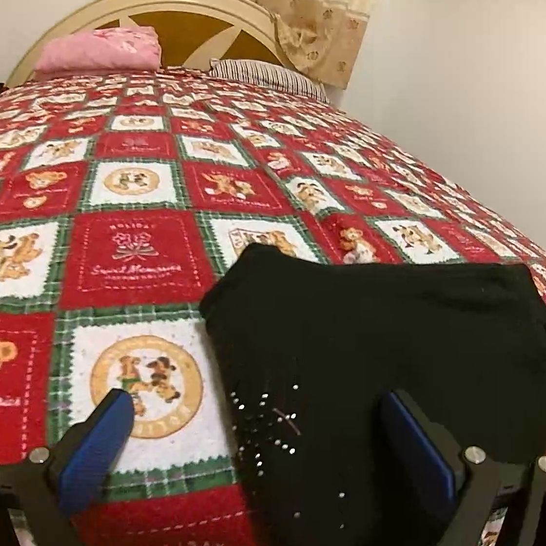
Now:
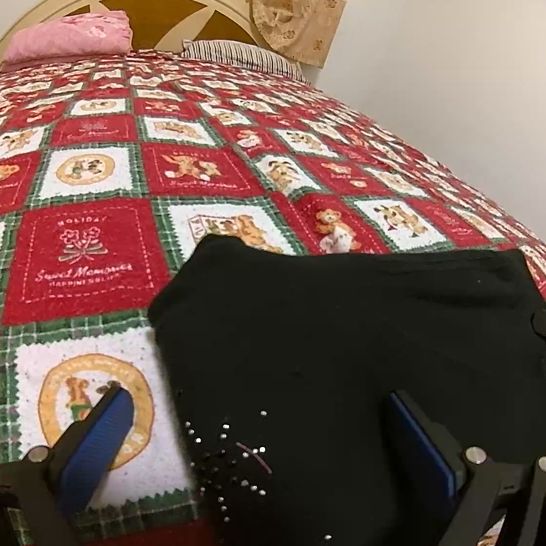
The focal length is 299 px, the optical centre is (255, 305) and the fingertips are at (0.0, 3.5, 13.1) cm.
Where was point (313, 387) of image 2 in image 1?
[340, 373]
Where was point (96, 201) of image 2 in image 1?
[145, 210]
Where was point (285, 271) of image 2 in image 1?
[321, 276]
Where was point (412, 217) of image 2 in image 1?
[427, 236]
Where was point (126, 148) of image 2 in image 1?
[169, 165]
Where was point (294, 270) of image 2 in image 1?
[328, 276]
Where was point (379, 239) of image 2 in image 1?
[397, 255]
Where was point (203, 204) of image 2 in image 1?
[241, 220]
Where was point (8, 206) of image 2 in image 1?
[59, 209]
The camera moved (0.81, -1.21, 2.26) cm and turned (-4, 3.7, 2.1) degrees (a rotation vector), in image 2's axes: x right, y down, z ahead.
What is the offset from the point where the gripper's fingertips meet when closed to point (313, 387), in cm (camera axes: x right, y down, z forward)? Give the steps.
In image 1: (340, 373)
Lens distortion: small
Without the rotation = (340, 373) rotated by (4, -3.7, -2.1) degrees = (321, 348)
Parallax in y = 348 - 387 = -39 px
Pixels from centre = 348 - 305 = 43 px
Depth = (focal length * move down - pixels from centre * move ahead) / parallax = (299 * (-1.21) - 43 * 2.26) / (-39) = (-361.79 - 97.18) / (-39) = -458.97 / (-39) = 11.8 cm
Right of the camera: about 2.4 cm
Down from the camera: about 3.4 cm
Offset = (right, down, depth) - fingertips = (2.4, 3.4, 11.8) - (0.0, 3.5, 13.1) = (2.4, -0.1, -1.3) cm
Between the fingers? maybe
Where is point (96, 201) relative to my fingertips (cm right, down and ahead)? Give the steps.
In image 1: (145, 210)
Lens distortion: too large to triangulate
Depth by eye: about 17.6 cm
Right of the camera: about -11.0 cm
Down from the camera: about -7.2 cm
Offset = (right, down, depth) - fingertips = (-11.0, -7.2, 17.6) - (0.0, 3.5, 13.1) = (-11.0, -10.7, 4.5) cm
Between the fingers? no
